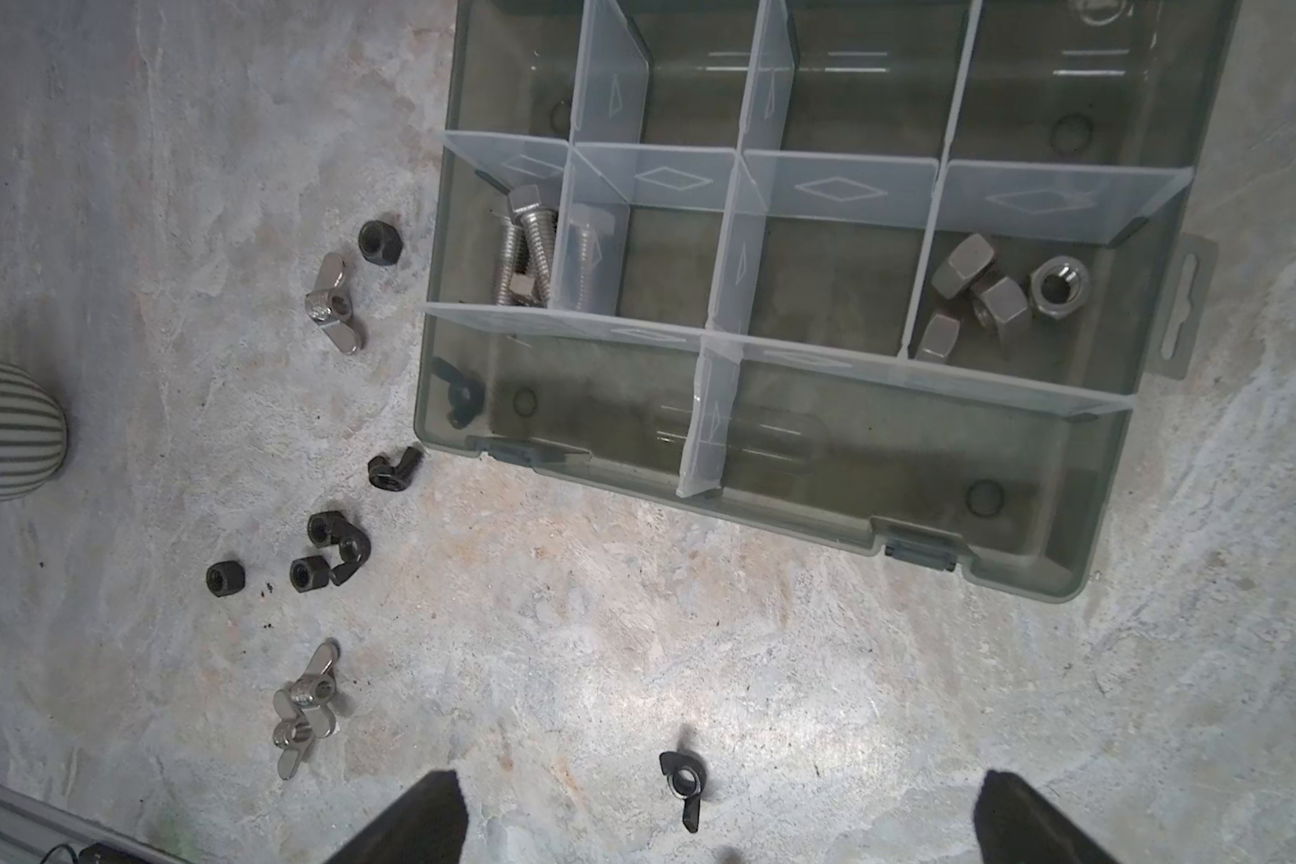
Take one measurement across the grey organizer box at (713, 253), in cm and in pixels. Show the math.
True size ~ 31.2 cm
Edges: (437, 225), (1199, 303)
Apparent size = sqrt((1199 - 437)**2 + (303 - 225)**2) = 766 px
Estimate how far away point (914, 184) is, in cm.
19.4
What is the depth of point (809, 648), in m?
0.261
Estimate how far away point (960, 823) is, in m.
0.246
